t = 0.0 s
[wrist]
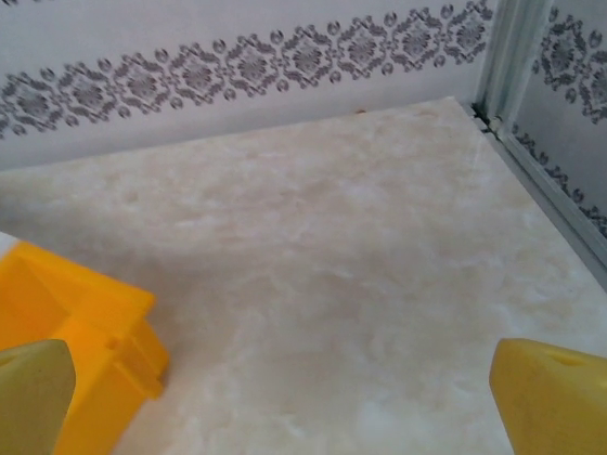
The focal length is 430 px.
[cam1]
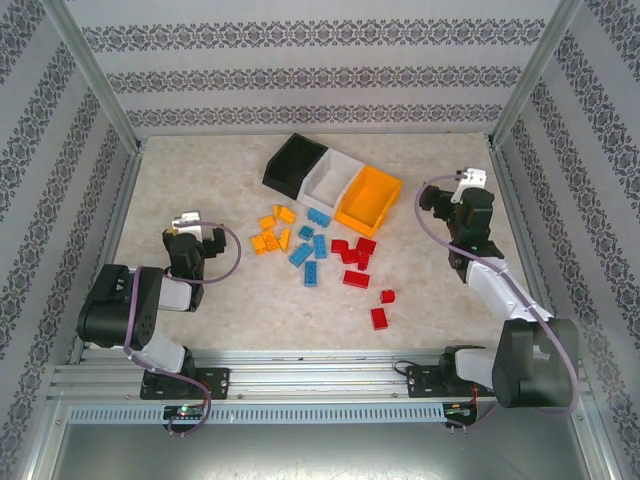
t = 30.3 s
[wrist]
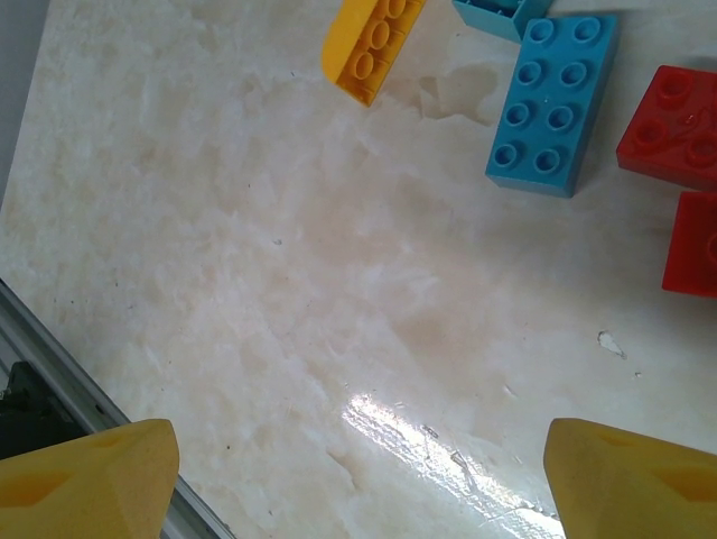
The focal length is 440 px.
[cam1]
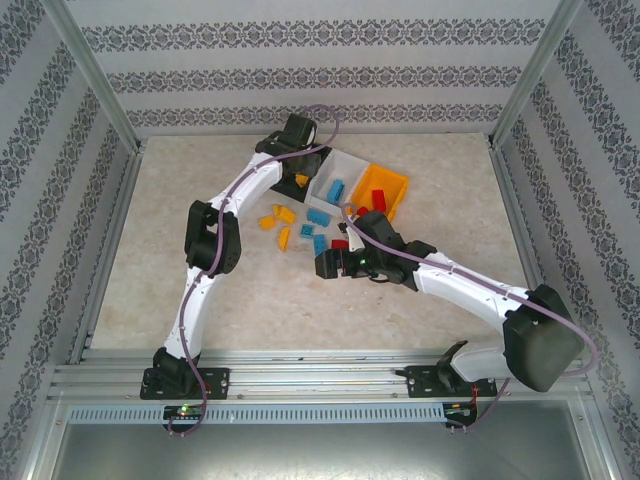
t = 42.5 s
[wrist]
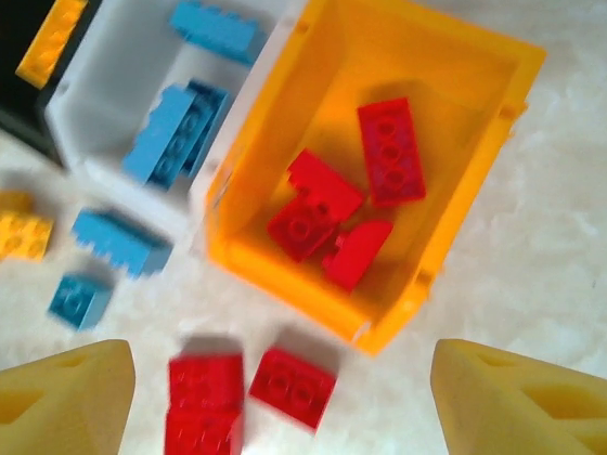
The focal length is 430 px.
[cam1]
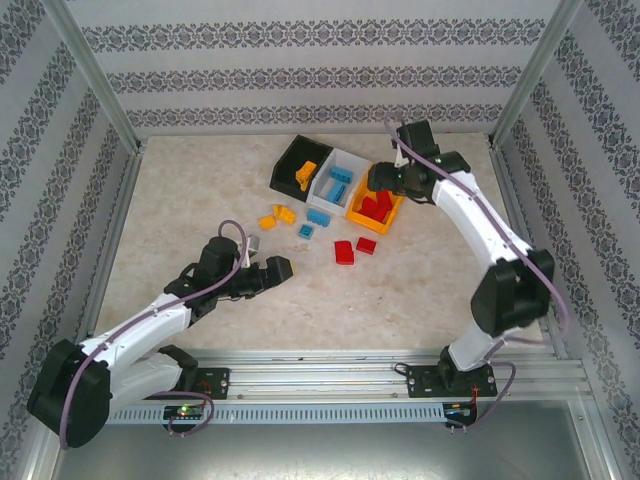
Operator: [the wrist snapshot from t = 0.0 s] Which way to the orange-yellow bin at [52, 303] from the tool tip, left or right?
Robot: Should be left.
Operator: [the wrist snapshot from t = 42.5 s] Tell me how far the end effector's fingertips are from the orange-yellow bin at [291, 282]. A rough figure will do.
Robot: About 16 cm from the orange-yellow bin at [291, 282].
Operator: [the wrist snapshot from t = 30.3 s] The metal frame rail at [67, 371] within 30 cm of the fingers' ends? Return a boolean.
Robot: False
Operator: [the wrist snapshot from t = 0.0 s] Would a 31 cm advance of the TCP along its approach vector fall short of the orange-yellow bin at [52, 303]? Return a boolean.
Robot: False
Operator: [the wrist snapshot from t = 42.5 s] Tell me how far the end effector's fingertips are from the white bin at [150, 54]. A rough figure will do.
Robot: Estimated at 27 cm.
